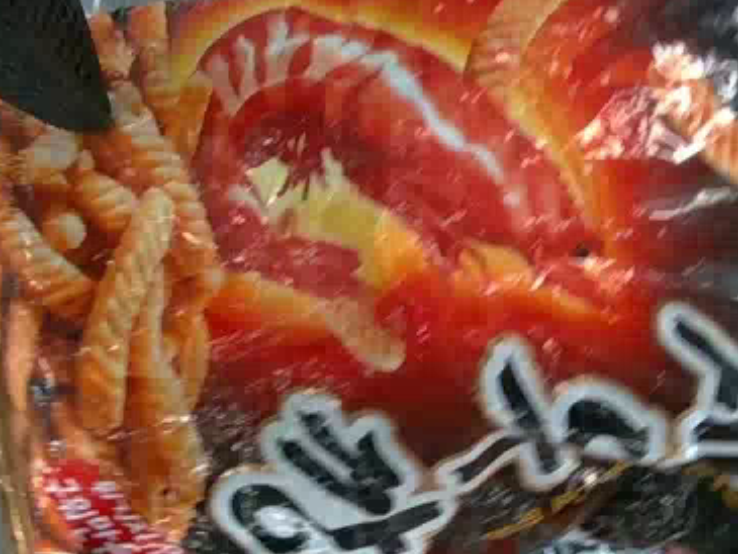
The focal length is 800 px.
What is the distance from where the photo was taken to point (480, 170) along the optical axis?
13.9 centimetres

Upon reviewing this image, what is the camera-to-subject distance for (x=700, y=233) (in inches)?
5.36

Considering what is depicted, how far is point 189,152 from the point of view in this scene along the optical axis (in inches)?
5.84

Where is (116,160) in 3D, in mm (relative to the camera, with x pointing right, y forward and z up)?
(-45, 148, 21)

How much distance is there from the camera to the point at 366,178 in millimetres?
141

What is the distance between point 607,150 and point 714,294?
31 mm

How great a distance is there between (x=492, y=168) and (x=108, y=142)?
6.9 cm

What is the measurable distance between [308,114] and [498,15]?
3.7 centimetres

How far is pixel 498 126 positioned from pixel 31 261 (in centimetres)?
8.5

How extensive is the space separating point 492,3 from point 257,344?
0.073 metres

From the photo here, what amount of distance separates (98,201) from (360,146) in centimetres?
4.8

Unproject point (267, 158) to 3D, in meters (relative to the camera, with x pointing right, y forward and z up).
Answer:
(-0.018, 0.145, 0.021)

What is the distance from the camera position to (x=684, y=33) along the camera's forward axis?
13.6 cm

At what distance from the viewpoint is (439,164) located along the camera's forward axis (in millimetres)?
140

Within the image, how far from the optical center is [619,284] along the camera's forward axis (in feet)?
0.448

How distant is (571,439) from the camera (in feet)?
0.459

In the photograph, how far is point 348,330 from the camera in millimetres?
146

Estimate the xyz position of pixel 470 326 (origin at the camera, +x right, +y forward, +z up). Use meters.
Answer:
(0.018, 0.139, -0.009)
